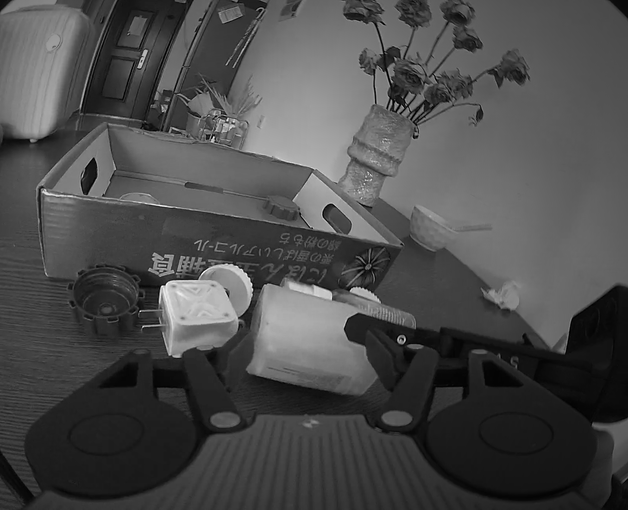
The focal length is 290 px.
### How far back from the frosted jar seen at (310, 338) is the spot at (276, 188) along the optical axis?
27.7 cm

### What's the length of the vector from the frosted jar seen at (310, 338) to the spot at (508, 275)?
62.1 cm

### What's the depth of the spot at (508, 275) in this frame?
58.2 cm

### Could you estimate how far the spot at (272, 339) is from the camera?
16.1 cm

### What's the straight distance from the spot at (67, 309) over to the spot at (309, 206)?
35.6 cm

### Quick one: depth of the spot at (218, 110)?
207.0 cm

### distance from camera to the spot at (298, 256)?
24.2 cm

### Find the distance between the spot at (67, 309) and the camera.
14.3 cm

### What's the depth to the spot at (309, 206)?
43.9 cm

